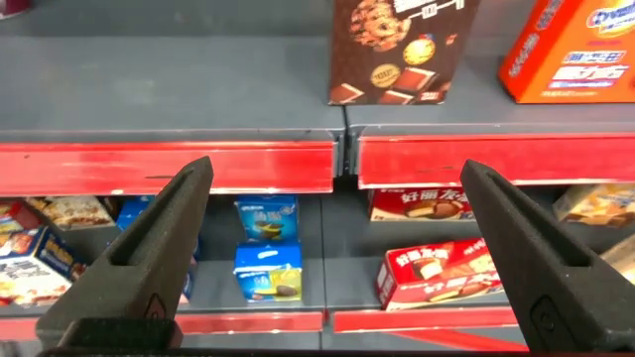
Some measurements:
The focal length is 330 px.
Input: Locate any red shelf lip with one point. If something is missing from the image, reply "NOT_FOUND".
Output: x=248, y=169
